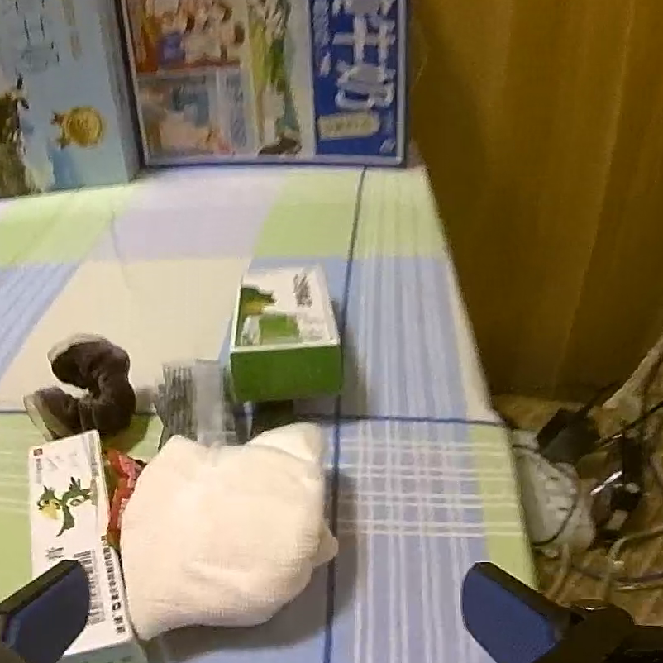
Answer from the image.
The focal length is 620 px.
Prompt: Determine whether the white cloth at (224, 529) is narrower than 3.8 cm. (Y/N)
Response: N

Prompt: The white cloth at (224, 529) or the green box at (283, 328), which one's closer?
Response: The white cloth

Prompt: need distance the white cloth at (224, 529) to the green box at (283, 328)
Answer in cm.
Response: 12.7 cm

